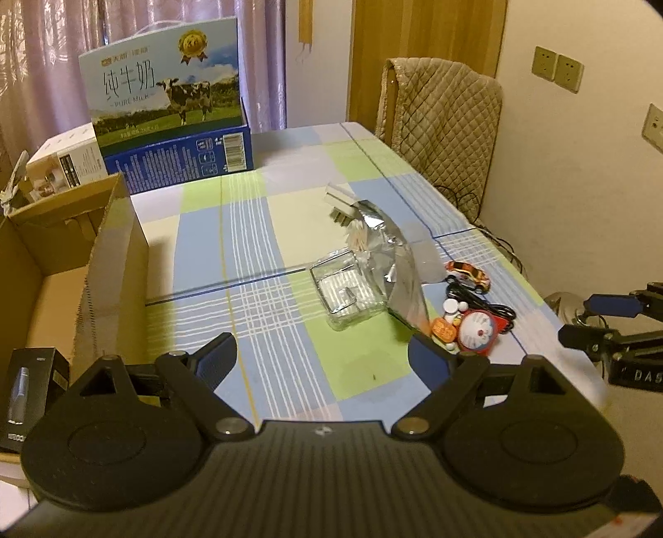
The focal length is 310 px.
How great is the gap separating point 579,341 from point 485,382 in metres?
0.161

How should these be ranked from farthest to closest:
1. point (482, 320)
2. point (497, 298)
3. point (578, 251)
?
point (578, 251) → point (497, 298) → point (482, 320)

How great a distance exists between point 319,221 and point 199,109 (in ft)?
0.939

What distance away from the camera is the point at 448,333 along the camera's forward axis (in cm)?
30.1

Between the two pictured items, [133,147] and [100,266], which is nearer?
[100,266]

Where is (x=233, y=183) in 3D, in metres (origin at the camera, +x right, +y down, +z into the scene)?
(-0.161, -0.141, 0.530)

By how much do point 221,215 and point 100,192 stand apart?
7.73 inches

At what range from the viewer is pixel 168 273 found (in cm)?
37.6

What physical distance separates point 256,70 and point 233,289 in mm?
1302

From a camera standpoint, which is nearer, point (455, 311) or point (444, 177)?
point (455, 311)

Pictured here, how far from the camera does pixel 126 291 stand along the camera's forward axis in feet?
0.908

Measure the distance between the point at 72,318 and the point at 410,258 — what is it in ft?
1.416

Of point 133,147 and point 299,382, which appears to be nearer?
point 299,382

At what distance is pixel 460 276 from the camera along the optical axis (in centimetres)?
36.7

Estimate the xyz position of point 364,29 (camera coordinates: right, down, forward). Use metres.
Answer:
(0.099, -0.558, 0.585)

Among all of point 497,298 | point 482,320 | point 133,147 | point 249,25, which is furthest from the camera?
point 249,25

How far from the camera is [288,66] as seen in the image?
4.034 feet

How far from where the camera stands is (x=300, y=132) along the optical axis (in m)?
0.702

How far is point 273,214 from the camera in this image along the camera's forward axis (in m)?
0.468

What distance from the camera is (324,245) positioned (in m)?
0.421

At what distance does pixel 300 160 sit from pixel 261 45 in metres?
1.005

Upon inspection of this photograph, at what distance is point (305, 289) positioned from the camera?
1.204ft

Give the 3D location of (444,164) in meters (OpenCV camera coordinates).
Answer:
(0.364, -0.293, 0.850)
